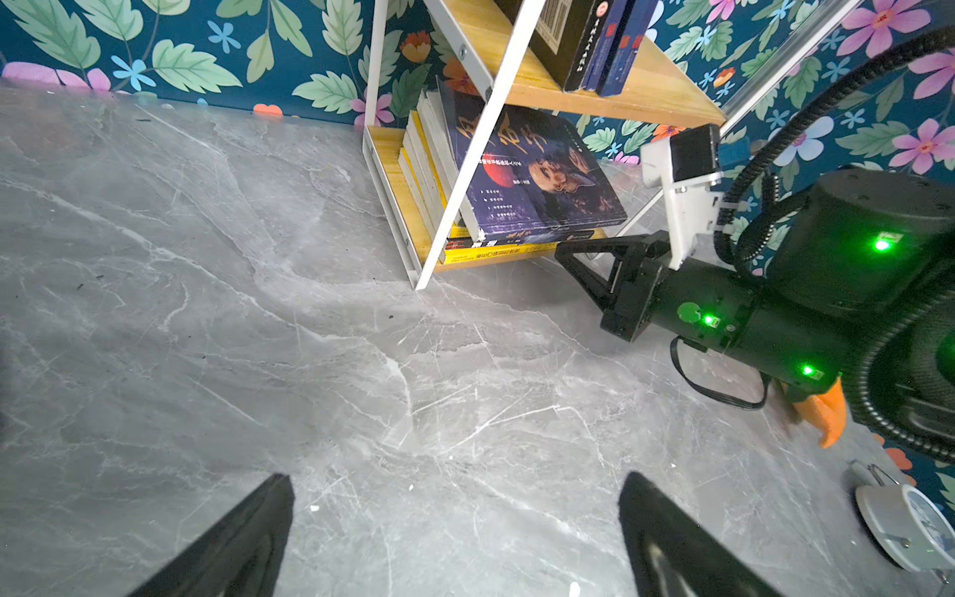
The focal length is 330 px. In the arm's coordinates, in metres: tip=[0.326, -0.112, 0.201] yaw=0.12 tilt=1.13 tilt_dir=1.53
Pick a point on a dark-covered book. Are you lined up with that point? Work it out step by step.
Dark-covered book: at (538, 189)
Spot straight below the gripper: (364, 540)
Gap right in the picture ≈ 0.116 m
Gap up in the picture ≈ 0.275 m
Picture right, in the arm's axes = (cos(yaw), sin(yaw)) = (cos(0.12), sin(0.12)) = (0.993, 0.120)
Picture up, in the arm's axes = (-sin(yaw), cos(yaw)) = (-0.120, 0.993)
Move = gap right * picture right + gap up * picture up = 0.116 * (0.993, 0.120) + 0.275 * (-0.120, 0.993) = (0.082, 0.287) m
New position = tip + move = (0.326, -0.112) + (0.082, 0.287) = (0.408, 0.175) m
Distance to move = sqrt(0.082^2 + 0.287^2) = 0.298 m
Lined up (within 0.02 m)? 0.298 >= 0.02, so no
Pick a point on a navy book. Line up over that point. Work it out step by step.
Navy book: at (602, 50)
Spot straight below the gripper: (364, 540)
Gap right in the picture ≈ 0.075 m
Gap up in the picture ≈ 0.220 m
Picture right, in the arm's axes = (cos(yaw), sin(yaw)) = (cos(0.12), sin(0.12)) = (0.993, 0.120)
Picture up, in the arm's axes = (-sin(yaw), cos(yaw)) = (-0.120, 0.993)
Move = gap right * picture right + gap up * picture up = 0.075 * (0.993, 0.120) + 0.220 * (-0.120, 0.993) = (0.048, 0.227) m
New position = tip + move = (0.326, -0.112) + (0.048, 0.227) = (0.374, 0.115) m
Distance to move = sqrt(0.048^2 + 0.227^2) = 0.232 m
Lined up already (within 0.02 m)? 0.232 >= 0.02, so no
